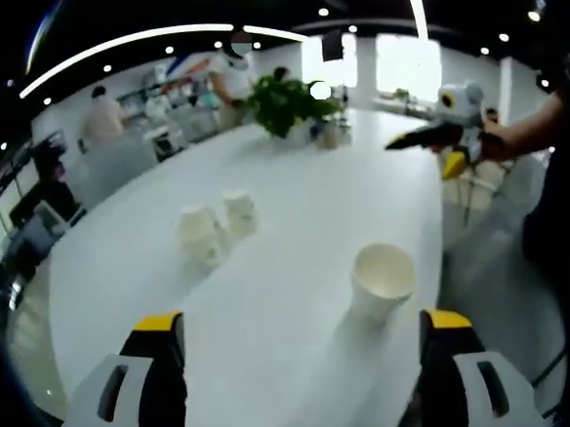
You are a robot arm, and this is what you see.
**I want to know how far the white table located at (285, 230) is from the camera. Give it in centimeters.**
Its depth is about 40.8 cm.

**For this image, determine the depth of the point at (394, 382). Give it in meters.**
Around 0.157 m.

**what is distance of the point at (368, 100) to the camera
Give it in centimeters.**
Approximately 428.3 cm.

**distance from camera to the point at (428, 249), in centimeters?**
It's about 31.8 cm away.

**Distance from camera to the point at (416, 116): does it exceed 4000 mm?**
Nope

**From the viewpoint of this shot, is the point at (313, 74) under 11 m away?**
Yep

